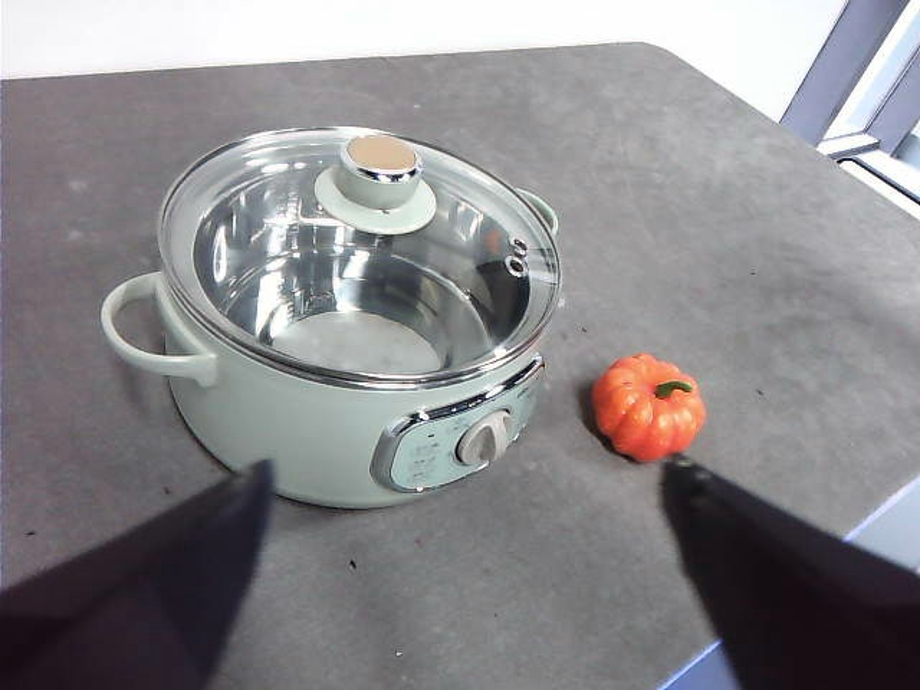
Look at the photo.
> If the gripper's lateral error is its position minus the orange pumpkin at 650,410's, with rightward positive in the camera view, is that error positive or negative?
Negative
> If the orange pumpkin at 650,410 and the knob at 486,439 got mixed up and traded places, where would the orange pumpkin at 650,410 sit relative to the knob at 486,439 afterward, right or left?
Left
